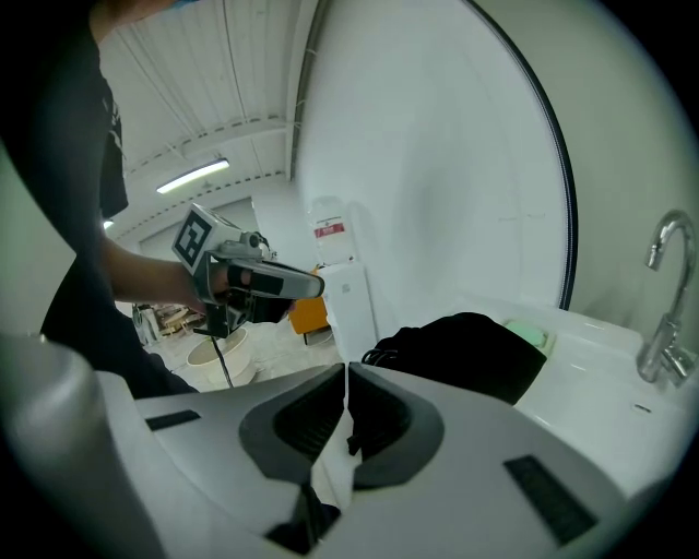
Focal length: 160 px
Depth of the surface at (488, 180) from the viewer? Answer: 28.8 centimeters.
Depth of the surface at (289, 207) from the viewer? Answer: 328.7 centimeters.
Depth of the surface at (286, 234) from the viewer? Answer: 334.1 centimeters.
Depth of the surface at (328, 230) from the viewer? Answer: 100.3 centimeters.
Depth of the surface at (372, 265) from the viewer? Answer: 99.9 centimeters.
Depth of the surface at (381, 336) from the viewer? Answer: 114.9 centimeters.
